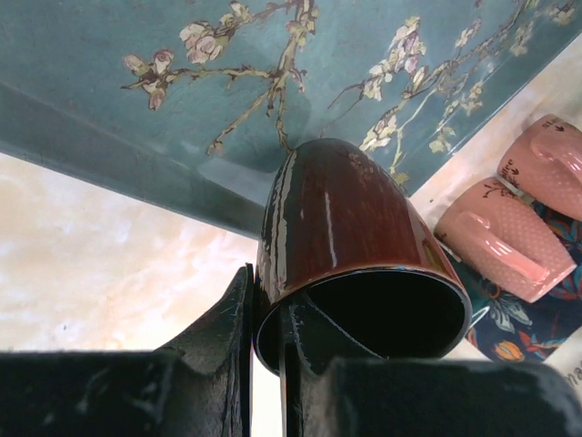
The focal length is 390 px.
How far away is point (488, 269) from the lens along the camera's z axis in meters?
0.361

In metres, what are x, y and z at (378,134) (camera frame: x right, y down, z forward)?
(0.047, -0.045, 0.214)

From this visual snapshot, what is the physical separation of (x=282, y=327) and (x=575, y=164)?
0.326 m

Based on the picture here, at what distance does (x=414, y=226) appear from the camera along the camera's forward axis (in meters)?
0.122

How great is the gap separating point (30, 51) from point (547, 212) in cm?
49.7

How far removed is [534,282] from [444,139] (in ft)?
0.576

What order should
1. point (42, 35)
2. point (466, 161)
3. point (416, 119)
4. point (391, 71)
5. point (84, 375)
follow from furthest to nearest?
point (466, 161)
point (416, 119)
point (391, 71)
point (42, 35)
point (84, 375)

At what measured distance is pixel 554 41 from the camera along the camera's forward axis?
233mm

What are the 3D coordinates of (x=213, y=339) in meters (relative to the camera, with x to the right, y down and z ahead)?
(-0.016, 0.025, 0.080)

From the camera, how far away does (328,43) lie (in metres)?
0.150

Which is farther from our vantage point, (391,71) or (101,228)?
(391,71)

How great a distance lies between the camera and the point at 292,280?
0.108 m

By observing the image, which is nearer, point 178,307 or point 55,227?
point 55,227

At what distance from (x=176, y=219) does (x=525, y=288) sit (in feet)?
1.019

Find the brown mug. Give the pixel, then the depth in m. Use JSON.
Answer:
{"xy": [348, 228], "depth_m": 0.114}

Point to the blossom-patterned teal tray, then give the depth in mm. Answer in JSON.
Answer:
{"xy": [75, 73], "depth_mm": 108}

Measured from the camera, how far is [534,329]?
39.3 cm

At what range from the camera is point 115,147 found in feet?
0.423

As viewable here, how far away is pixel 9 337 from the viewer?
17.2 centimetres
